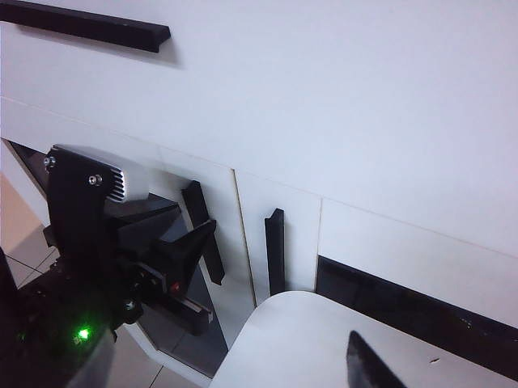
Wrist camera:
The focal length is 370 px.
Q: How far away along the pointing direction is the drawer handle at column 135, row 34 from the gripper fingertips?
A. 16.0cm
B. 4.5cm
C. 8.5cm
D. 30.2cm
A: A
Q: Looking at this wrist-camera photo, should the end effector go up or down to be pointed right at the drawer handle at column 135, row 34?
A. down
B. up
A: B
Q: Should the end effector go left or right so it's aligned with the drawer handle at column 135, row 34?
A. right
B. left
A: B
